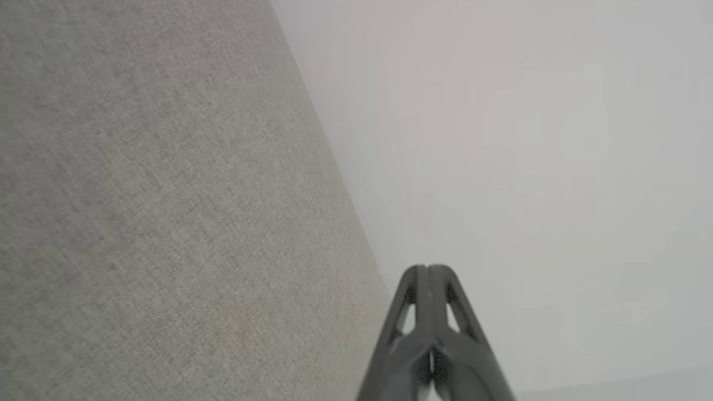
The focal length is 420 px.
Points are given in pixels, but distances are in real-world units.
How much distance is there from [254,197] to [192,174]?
5.1cm

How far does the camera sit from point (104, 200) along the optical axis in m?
0.191

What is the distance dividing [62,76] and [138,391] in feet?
0.425

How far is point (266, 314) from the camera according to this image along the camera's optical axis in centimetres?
26.3

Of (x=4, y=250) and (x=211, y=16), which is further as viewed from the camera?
(x=211, y=16)

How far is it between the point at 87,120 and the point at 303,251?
0.528 feet

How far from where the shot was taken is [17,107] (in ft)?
0.558

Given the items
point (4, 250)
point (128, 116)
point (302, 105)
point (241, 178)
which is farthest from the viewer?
point (302, 105)

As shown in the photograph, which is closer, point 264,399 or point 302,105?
point 264,399

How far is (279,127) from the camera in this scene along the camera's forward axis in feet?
1.112

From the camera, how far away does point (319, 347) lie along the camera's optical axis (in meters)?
0.307

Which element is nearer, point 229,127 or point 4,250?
point 4,250

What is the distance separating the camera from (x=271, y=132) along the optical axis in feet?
1.070

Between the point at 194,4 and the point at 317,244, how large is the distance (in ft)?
0.591

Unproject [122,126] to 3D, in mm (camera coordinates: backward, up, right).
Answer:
(-209, 33, -103)

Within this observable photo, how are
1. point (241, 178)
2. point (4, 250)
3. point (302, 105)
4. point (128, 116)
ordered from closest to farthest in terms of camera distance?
point (4, 250)
point (128, 116)
point (241, 178)
point (302, 105)

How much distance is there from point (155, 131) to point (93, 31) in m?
0.048

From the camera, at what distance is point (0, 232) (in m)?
0.155

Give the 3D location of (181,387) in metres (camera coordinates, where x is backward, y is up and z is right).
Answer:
(-0.200, -0.083, -0.077)

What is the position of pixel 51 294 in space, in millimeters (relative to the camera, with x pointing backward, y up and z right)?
(-164, -33, -106)

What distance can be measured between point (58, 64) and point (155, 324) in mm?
112

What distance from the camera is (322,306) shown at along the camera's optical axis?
12.82 inches

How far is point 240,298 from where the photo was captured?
0.810 ft
